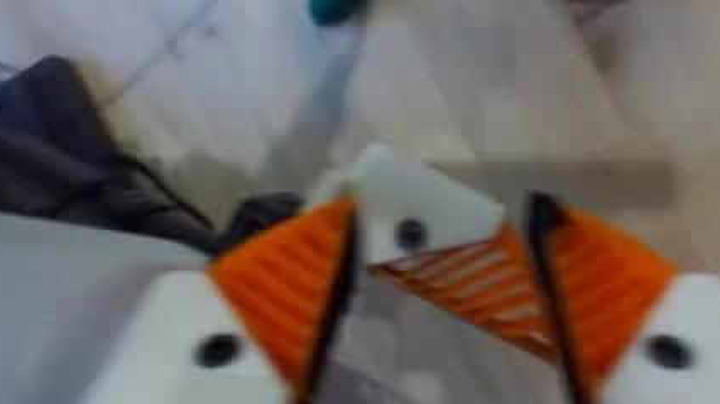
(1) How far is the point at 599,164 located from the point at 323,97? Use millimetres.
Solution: roughly 176mm
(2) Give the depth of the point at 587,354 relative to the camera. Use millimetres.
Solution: Somewhere near 105mm.
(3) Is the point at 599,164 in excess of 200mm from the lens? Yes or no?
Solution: Yes.
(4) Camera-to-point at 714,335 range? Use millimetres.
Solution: 103mm, roughly.
